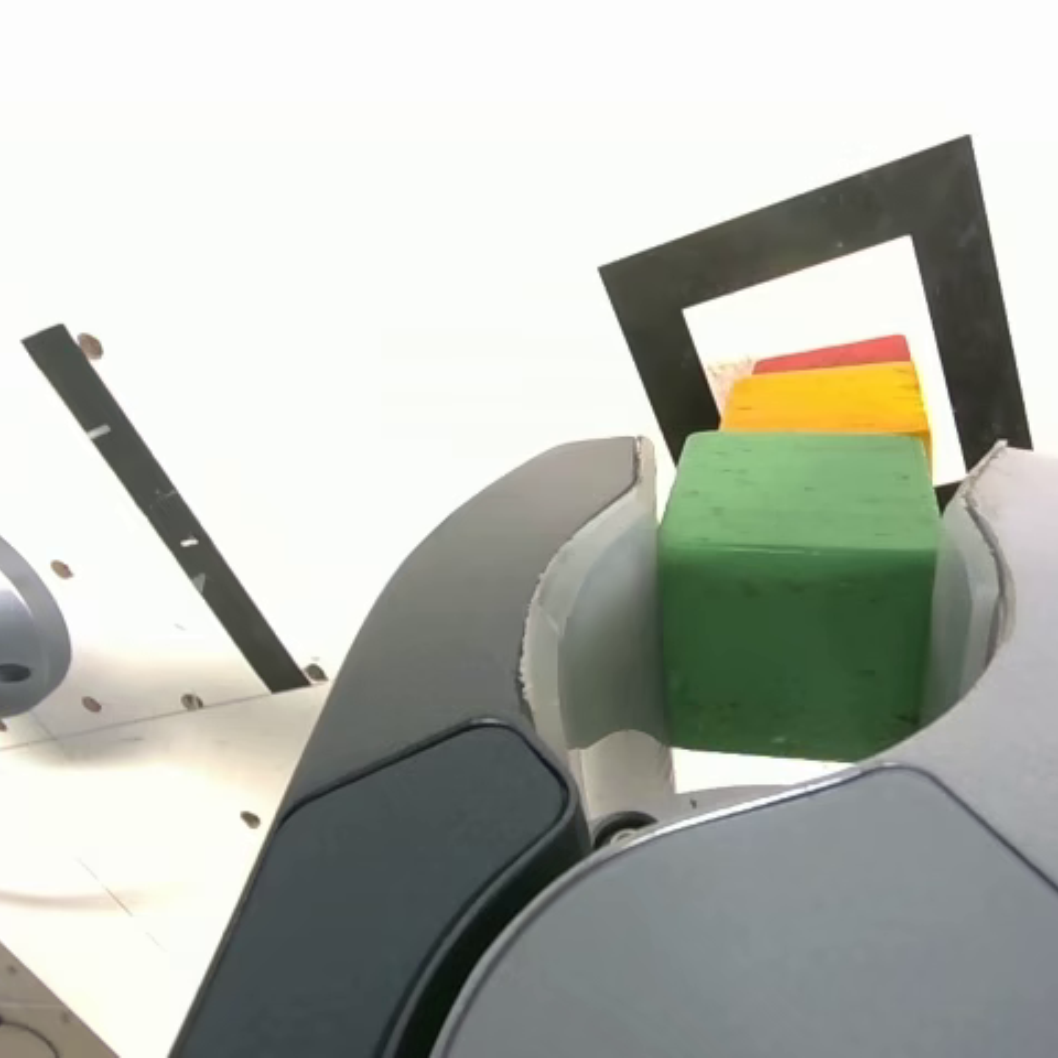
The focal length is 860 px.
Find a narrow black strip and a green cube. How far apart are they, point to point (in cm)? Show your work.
Narrow black strip: pixel (54, 351), depth ≈ 27.8 cm
Green cube: pixel (799, 563), depth ≈ 10.7 cm
Gap across the image ≈ 22.4 cm
Depth gap = 27.8 - 10.7 = 17.1 cm
Total distance = sqrt(gap across the image^2 + depth gap^2) = sqrt(22.4^2 + 17.1^2) = 28.2 cm
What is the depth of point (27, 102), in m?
0.240
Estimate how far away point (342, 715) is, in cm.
7.8
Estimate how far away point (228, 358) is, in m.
0.268
